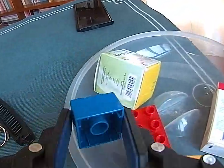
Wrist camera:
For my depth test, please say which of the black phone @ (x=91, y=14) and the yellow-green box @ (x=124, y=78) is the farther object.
black phone

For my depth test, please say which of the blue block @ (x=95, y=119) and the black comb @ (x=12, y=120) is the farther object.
black comb

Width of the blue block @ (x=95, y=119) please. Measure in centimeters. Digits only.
3.3

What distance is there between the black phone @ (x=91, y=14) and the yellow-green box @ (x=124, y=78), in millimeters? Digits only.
270

